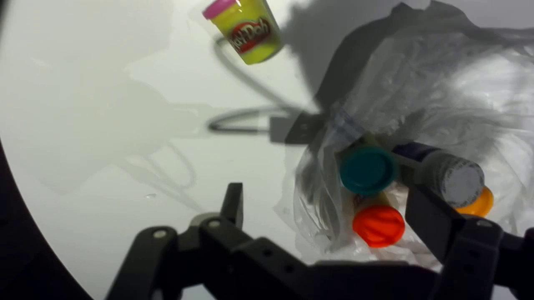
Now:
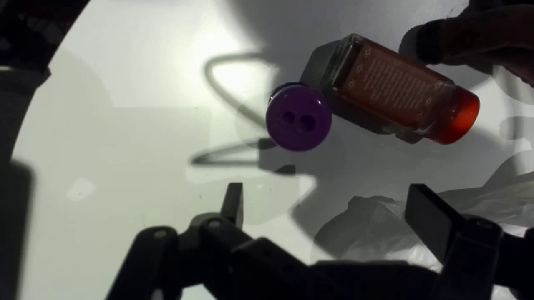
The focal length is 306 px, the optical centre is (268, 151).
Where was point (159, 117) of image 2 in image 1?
out of view
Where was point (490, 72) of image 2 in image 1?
out of view
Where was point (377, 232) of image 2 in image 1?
[420, 30]
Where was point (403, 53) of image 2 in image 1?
out of view
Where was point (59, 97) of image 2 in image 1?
out of view
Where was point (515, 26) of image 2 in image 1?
out of view
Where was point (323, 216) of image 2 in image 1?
[362, 18]
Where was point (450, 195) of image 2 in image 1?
[492, 35]
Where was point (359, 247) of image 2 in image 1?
[397, 40]
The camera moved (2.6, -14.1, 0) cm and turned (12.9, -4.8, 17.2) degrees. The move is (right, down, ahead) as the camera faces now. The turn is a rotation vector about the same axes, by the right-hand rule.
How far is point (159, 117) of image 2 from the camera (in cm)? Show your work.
In image 1: out of view, so can't triangulate
Estimated depth ≈ 26.8 cm
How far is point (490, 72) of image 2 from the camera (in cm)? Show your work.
In image 1: out of view, so can't triangulate
Estimated depth ≈ 25.1 cm
